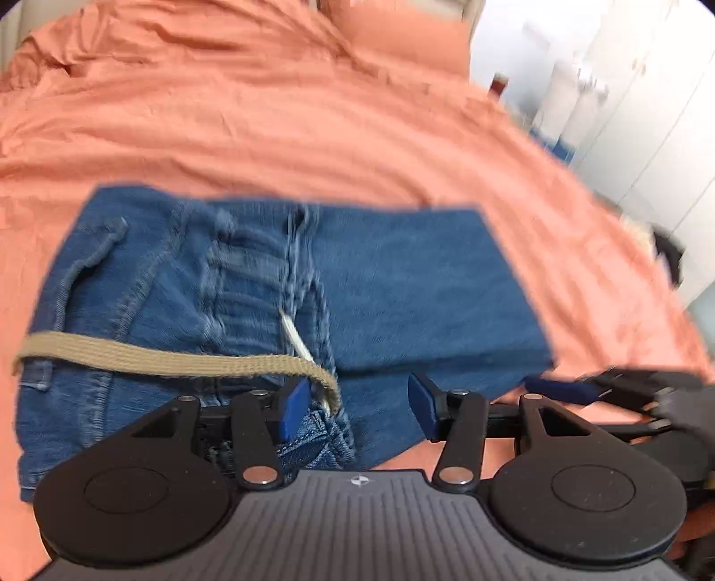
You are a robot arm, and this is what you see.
The depth at pixel (x=98, y=261) is 0.180 meters.
Comparing how far pixel (x=272, y=157) and pixel (x=379, y=387) are from the camera, the nearer is pixel (x=379, y=387).
distance from pixel (x=272, y=157) to pixel (x=431, y=343) is roughly 0.275 meters
Seen from the camera, pixel (x=414, y=353) lies at a depth of 0.250 meters.
When pixel (x=431, y=343) and pixel (x=415, y=263) are compared by distance to the camera, the closer is pixel (x=431, y=343).
distance from pixel (x=414, y=353) to pixel (x=90, y=159) is roughly 0.393 meters
The depth at pixel (x=90, y=159) is 0.253 meters.
